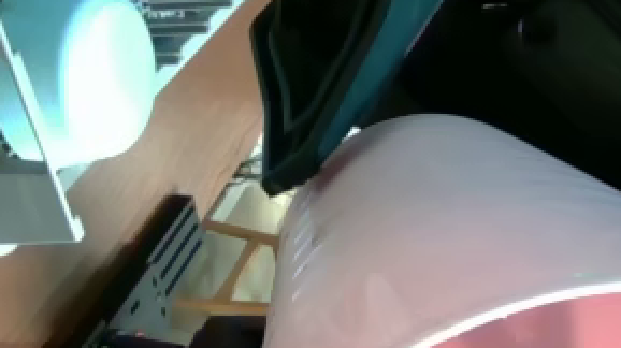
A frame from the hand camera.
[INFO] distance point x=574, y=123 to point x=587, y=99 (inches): 0.3
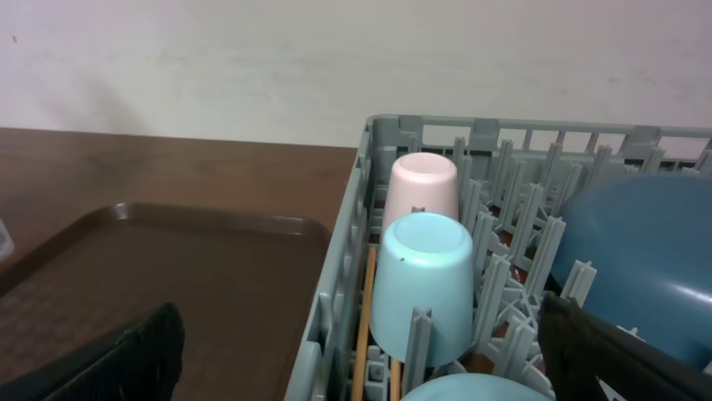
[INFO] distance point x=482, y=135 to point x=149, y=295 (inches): 16.1
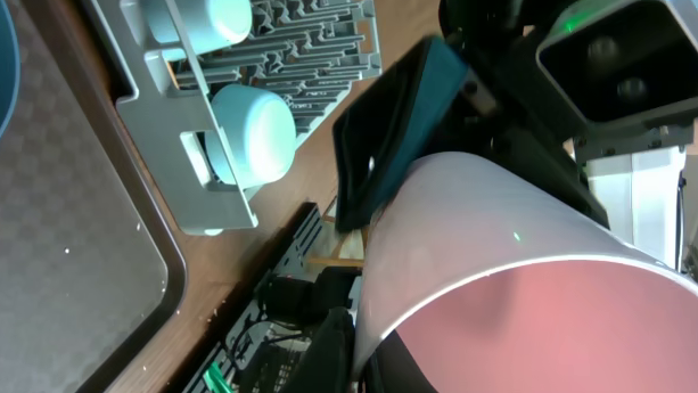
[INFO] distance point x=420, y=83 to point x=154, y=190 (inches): 13.1
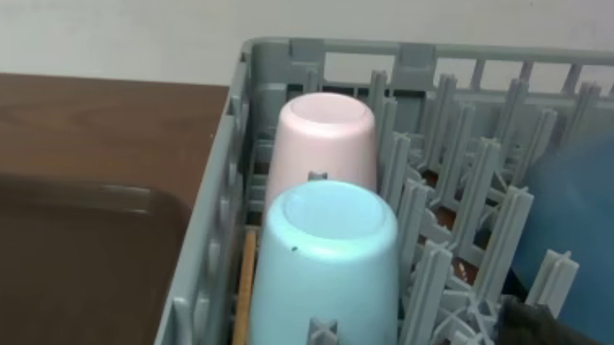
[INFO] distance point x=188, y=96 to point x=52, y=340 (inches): 13.9
